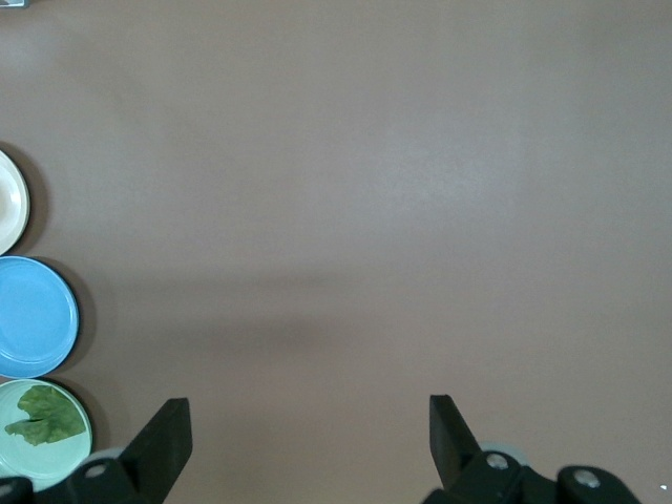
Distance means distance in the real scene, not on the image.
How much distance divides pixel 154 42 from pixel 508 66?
53.3 centimetres

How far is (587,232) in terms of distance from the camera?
60.2 cm

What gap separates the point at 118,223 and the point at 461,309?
55.7cm

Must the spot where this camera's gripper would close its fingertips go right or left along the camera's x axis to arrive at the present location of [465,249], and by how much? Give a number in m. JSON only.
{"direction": "right", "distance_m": 0.204}

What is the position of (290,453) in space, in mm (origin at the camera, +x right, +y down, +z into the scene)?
(-78, 325, 659)

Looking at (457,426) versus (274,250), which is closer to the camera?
(457,426)

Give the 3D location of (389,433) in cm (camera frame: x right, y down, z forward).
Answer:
(8.1, 28.7, 64.6)

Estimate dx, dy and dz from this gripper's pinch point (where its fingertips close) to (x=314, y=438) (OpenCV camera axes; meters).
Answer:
(-0.028, 0.239, 0.491)

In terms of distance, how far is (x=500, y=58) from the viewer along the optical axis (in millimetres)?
589

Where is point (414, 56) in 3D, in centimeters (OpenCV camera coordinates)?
(11.2, -29.1, 59.6)

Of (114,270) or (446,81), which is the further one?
(114,270)

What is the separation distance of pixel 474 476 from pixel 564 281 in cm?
59.7

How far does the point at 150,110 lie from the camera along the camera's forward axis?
2.055 ft

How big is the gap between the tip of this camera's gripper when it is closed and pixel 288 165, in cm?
50.2

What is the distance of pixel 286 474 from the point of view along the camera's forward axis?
0.663m

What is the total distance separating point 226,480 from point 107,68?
2.255 ft

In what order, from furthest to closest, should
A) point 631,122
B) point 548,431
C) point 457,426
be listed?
1. point 548,431
2. point 631,122
3. point 457,426

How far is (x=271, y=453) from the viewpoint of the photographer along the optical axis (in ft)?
2.169

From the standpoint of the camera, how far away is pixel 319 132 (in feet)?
2.015

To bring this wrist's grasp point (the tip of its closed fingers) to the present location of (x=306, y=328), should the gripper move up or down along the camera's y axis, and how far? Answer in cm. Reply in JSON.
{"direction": "down", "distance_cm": 5.7}

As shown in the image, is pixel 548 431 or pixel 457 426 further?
pixel 548 431

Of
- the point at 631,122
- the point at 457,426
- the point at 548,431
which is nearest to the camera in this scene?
the point at 457,426

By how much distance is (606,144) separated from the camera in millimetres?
590

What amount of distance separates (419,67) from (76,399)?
29.43 inches

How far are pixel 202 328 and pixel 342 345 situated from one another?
227mm

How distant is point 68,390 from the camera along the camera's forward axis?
0.672 m

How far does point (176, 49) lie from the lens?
61.6 cm
